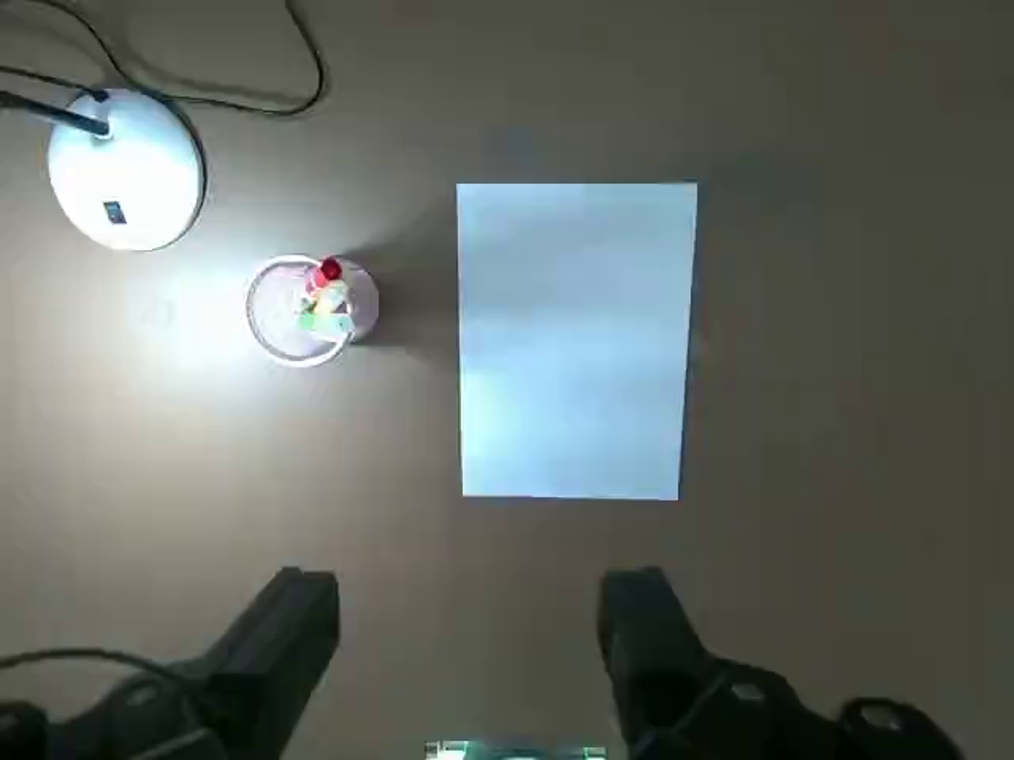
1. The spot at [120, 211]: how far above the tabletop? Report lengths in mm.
24 mm.
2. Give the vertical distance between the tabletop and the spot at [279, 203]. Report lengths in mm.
0 mm.
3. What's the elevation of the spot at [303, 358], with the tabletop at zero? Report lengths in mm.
80 mm.
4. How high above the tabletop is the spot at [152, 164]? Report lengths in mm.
21 mm.
